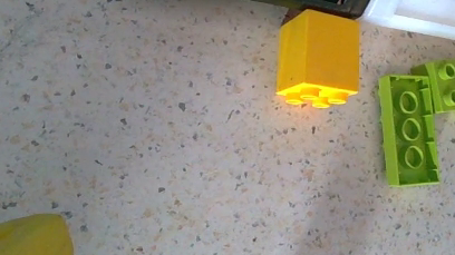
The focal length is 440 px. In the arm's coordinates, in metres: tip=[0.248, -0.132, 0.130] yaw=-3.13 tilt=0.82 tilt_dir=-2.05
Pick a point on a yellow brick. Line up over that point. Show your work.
Yellow brick: pixel (318, 59)
Where the gripper would land: (164, 207)
Offset right in the picture ≈ 0.063 m
Offset up in the picture ≈ 0.070 m
Picture right, in the arm's axes = (cos(yaw), sin(yaw)) = (cos(-3.13), sin(-3.13)) = (-1.000, -0.012)
Picture up, in the arm's axes = (-sin(yaw), cos(yaw)) = (0.012, -1.000)
Move = offset right · picture right + offset up · picture up = 0.063 · (-1.000, -0.012) + 0.070 · (0.012, -1.000) = (-0.062, -0.071) m
New position = tip + move = (0.248, -0.132) + (-0.062, -0.071) = (0.186, -0.203) m
Distance to move = √((-0.062)² + (-0.071)²) = 0.094 m
Lined up to begin with (within 0.02 m)? 0.094 ≥ 0.02, so no
